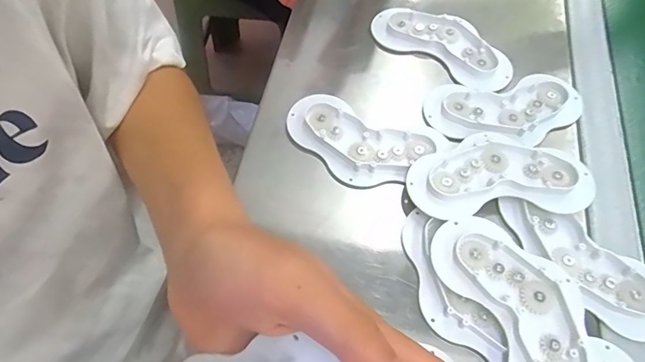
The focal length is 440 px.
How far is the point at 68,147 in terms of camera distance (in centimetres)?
26.5

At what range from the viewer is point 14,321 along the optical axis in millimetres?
294

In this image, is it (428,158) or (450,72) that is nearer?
(428,158)

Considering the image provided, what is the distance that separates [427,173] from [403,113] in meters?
0.074

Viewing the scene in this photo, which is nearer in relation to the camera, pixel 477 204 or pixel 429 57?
pixel 477 204

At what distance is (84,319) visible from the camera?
336 millimetres

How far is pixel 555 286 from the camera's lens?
0.308m

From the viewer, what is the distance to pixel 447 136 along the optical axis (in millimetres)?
401

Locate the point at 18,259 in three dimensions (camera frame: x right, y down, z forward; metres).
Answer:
(-0.194, 0.050, 0.282)

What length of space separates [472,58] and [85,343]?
42.5 cm

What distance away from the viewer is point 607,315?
0.324 metres

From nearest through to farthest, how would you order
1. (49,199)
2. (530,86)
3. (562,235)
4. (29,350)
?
(49,199) → (29,350) → (562,235) → (530,86)

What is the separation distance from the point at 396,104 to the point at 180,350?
0.990ft

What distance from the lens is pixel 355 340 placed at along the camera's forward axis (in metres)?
0.152

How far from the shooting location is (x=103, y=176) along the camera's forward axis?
30.5cm

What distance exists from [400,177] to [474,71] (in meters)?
0.143

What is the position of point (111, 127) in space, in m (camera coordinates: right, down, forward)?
(-0.146, -0.037, 0.304)

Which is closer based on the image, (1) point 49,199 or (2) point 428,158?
(1) point 49,199

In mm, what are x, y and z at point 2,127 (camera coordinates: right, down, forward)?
(-164, -27, 226)

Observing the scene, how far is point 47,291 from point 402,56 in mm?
369

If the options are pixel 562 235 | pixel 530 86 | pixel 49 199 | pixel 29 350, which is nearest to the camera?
pixel 49 199

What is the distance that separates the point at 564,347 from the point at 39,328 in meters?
0.362

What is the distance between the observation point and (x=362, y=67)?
0.443 meters
